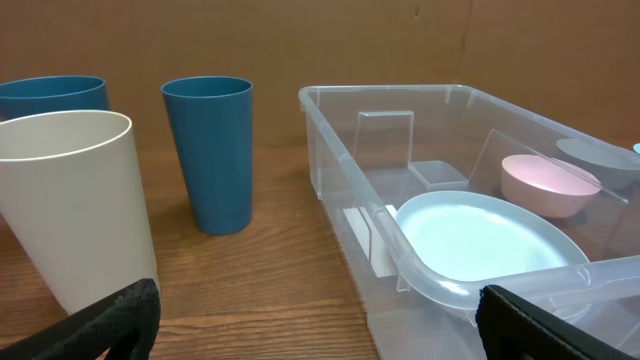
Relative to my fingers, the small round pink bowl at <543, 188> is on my right.
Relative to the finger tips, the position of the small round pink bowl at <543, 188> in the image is higher.
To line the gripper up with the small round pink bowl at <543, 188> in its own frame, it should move 0.252 metres right and 0.096 metres down.
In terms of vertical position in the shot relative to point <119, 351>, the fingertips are further up.
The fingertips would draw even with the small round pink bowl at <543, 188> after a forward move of 0.254 metres.
